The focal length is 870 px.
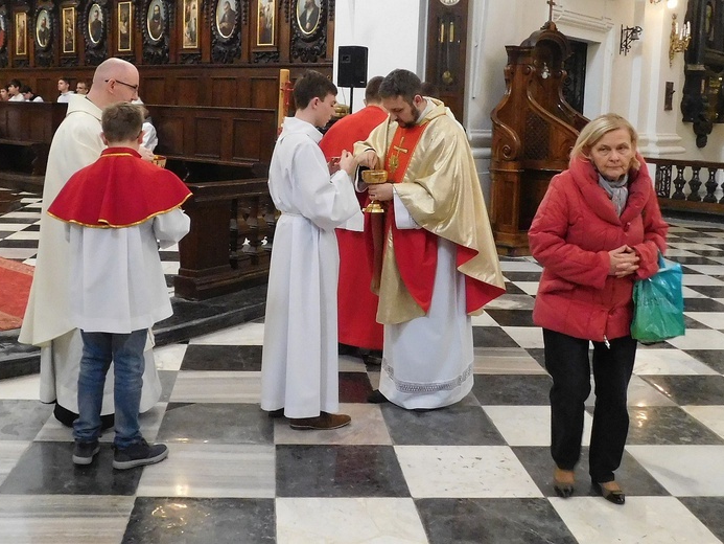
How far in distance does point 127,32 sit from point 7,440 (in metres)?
14.2

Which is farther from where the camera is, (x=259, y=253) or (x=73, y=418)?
(x=259, y=253)

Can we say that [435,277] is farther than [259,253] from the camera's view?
No

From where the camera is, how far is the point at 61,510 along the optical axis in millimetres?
3071

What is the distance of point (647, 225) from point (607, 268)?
0.29m

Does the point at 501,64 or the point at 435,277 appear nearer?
the point at 435,277

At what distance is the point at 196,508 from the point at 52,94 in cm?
1706

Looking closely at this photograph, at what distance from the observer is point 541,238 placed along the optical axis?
3090 millimetres

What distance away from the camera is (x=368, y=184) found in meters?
4.18

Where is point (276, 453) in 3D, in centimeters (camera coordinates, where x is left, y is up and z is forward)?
(36, -76, 366)

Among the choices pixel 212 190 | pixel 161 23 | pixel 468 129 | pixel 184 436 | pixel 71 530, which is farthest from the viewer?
pixel 161 23

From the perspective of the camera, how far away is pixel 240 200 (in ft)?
21.6

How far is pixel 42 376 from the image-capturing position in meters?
3.77

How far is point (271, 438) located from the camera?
3.83 meters

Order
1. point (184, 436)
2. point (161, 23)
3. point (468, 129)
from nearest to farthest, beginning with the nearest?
point (184, 436), point (468, 129), point (161, 23)

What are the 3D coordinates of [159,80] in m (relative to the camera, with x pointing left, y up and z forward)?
(3.69, 3.49, 15.95)

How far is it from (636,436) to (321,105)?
208cm

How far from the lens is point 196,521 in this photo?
3011 millimetres

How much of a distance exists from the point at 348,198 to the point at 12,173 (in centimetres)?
1204

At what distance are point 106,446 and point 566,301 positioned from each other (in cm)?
197

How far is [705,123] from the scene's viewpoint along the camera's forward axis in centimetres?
1473

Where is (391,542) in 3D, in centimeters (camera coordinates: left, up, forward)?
(-10, -90, 291)

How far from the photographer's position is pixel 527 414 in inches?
168
